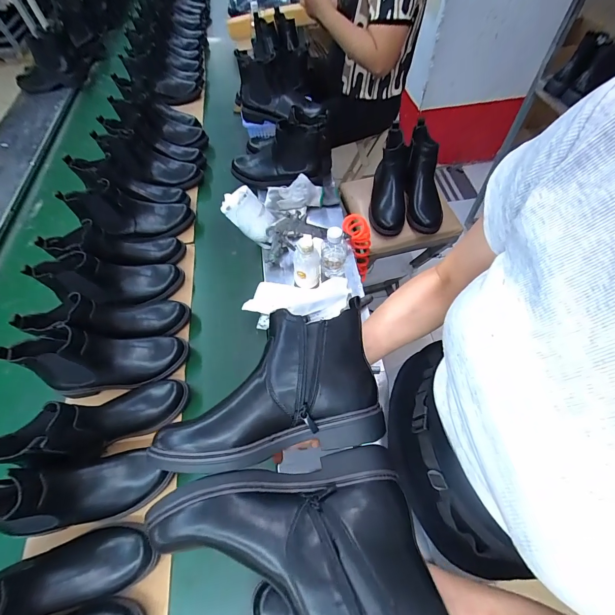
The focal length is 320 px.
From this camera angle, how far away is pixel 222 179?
3.621ft

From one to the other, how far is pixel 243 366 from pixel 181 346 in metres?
0.147

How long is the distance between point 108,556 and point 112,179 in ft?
2.841

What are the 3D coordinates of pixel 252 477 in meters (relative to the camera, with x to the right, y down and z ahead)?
(-0.057, 0.177, 0.330)

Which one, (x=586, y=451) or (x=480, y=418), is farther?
(x=480, y=418)

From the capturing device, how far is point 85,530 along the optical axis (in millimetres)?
536

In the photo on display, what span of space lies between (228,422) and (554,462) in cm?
28.4

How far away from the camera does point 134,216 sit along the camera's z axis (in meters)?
0.853

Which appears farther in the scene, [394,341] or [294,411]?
[394,341]

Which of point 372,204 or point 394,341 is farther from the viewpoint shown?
point 372,204

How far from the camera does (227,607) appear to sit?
498mm

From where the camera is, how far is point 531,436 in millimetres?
206

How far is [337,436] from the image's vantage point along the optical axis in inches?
13.93

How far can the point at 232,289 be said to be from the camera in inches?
33.03

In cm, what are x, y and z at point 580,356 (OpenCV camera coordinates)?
(16.3, 2.9, 18.9)

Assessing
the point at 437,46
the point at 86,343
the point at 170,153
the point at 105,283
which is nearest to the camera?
the point at 86,343

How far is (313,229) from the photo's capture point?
0.765 metres

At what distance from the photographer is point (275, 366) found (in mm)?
358

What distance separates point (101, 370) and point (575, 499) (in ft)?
2.359

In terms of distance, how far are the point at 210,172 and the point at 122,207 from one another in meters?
0.371

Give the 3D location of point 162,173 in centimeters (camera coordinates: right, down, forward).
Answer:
(-45.1, -41.4, 98.5)

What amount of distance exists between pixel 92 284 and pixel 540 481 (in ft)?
2.689

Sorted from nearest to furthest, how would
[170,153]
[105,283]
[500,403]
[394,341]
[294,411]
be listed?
[500,403] < [294,411] < [394,341] < [105,283] < [170,153]
